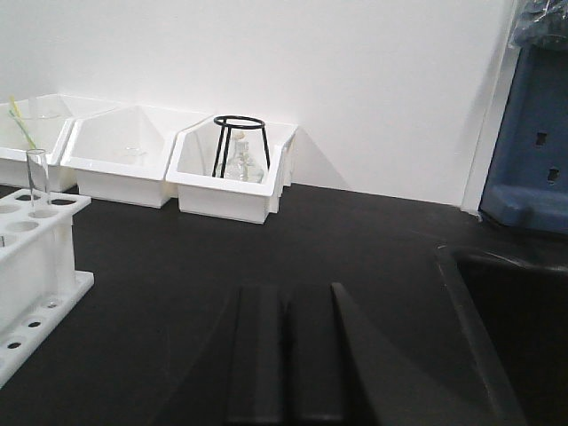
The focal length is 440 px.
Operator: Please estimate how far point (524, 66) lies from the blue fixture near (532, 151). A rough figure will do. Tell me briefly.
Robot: Around 14cm.
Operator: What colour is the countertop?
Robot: The countertop is black.
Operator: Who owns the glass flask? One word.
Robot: Unknown
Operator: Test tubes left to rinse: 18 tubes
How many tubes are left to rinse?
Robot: 18 tubes
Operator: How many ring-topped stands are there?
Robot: There is one ring-topped stand.
